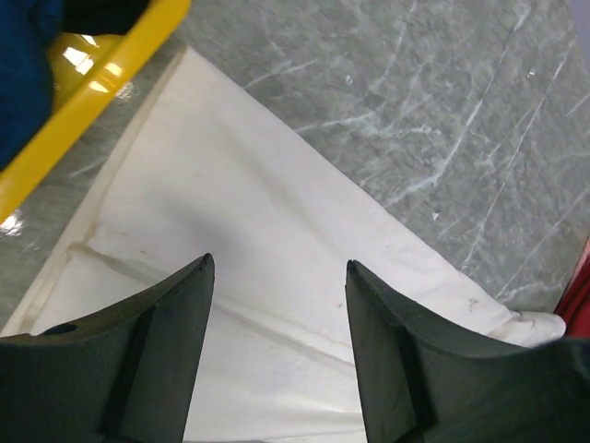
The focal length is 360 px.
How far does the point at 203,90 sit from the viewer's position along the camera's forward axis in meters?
0.235

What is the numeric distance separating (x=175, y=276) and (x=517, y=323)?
0.550m

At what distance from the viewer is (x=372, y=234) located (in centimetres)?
34.2

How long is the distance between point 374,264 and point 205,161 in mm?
194

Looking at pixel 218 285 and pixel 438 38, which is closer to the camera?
pixel 218 285

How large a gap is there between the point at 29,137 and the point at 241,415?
0.900ft

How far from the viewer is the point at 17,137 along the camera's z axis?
156 mm

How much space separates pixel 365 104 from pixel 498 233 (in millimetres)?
272

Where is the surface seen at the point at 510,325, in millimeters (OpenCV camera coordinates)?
(310, 145, 511)

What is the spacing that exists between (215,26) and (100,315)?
0.204 m

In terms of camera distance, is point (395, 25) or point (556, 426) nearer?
point (556, 426)

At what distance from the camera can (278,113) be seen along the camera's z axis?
10.43 inches

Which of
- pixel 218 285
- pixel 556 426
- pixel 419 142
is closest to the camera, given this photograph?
pixel 556 426

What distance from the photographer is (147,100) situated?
220 millimetres

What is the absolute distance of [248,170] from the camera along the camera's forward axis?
26.4 cm

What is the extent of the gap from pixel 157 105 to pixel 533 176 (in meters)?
0.457

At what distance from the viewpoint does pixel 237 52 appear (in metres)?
0.239

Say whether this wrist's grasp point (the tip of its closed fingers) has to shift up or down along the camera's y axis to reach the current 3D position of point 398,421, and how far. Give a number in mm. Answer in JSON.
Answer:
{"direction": "down", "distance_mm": 24}

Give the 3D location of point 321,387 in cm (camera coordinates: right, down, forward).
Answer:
(2.8, 16.4, 36.1)

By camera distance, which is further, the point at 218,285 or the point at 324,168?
the point at 324,168

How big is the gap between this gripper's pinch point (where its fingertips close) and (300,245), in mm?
155

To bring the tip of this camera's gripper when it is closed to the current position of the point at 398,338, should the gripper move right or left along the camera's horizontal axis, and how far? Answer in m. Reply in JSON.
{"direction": "right", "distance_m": 0.028}

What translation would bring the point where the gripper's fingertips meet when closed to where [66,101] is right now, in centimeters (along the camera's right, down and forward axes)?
(-9.1, -7.0, 0.3)

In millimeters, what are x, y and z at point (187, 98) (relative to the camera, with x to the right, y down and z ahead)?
(-68, -81, 231)

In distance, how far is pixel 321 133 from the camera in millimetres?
287

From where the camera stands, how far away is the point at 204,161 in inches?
9.73

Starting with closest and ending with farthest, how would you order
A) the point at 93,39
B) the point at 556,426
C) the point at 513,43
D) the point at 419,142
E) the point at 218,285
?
1. the point at 556,426
2. the point at 93,39
3. the point at 218,285
4. the point at 419,142
5. the point at 513,43
